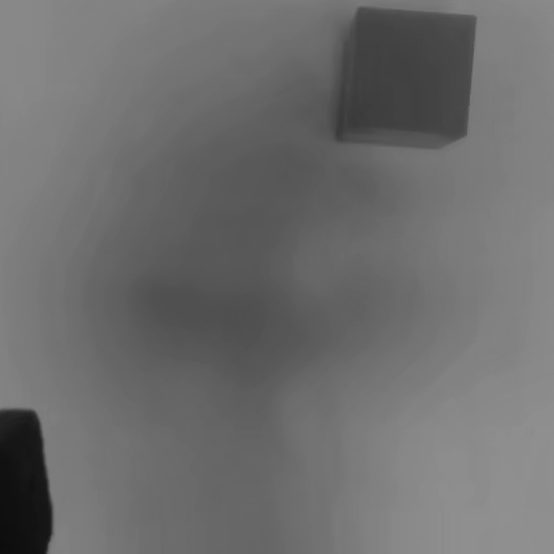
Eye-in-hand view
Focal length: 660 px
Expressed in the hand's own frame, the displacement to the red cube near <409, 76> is 1.3 inches to the right, 1.2 inches up and 6.0 inches forward.
